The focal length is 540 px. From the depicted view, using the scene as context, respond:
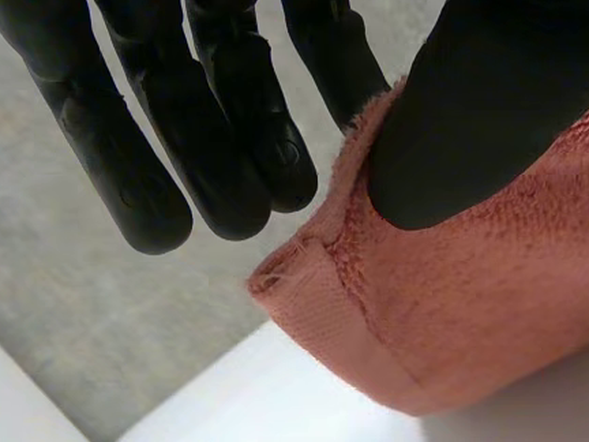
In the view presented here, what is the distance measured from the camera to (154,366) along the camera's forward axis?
0.71 m

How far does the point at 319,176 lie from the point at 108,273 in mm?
306

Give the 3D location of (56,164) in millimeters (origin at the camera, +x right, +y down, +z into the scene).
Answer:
(-296, -70, 670)

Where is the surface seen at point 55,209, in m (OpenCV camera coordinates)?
(-0.300, -0.014, 0.673)

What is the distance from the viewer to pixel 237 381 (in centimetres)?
61.0

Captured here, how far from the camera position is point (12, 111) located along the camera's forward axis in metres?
0.66

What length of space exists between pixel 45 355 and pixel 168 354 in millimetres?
155

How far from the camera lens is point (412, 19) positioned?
74.2 cm

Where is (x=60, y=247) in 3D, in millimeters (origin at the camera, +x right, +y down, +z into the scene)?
(-296, 34, 678)

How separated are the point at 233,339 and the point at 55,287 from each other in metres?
0.24

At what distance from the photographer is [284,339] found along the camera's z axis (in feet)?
2.08

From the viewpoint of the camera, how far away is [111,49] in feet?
2.20

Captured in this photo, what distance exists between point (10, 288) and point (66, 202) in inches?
5.09

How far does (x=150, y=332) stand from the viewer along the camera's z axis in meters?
0.71

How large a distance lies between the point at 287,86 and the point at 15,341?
0.48 meters

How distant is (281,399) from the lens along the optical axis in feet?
1.70

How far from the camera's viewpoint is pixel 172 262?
0.71m

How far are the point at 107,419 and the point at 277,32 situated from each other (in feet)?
1.84
